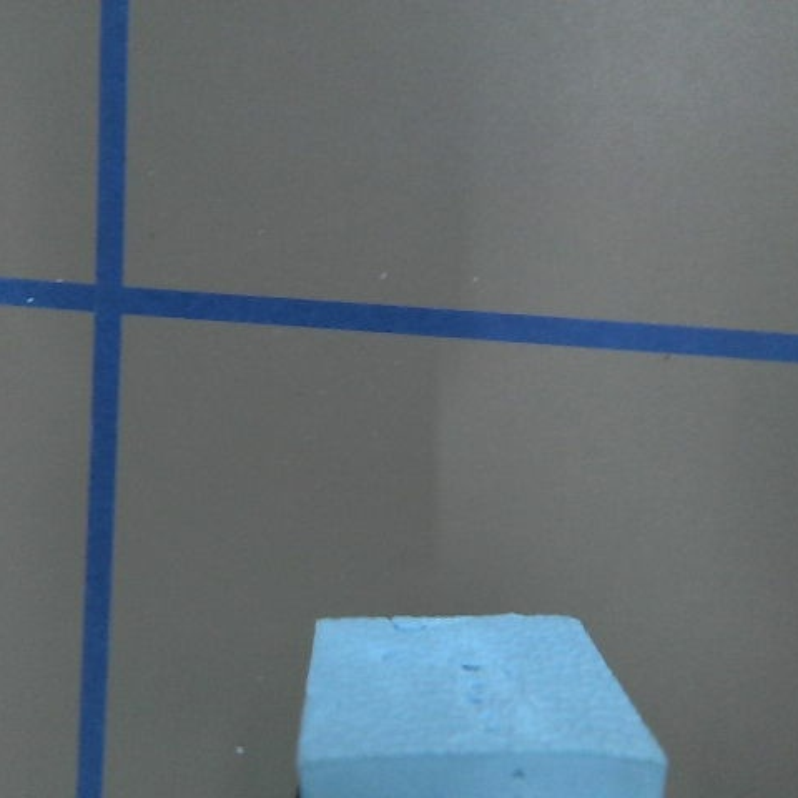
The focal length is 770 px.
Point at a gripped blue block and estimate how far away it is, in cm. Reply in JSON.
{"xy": [469, 705], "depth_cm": 13.7}
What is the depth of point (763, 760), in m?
0.28
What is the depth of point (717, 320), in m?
0.27
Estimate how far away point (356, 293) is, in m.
0.27
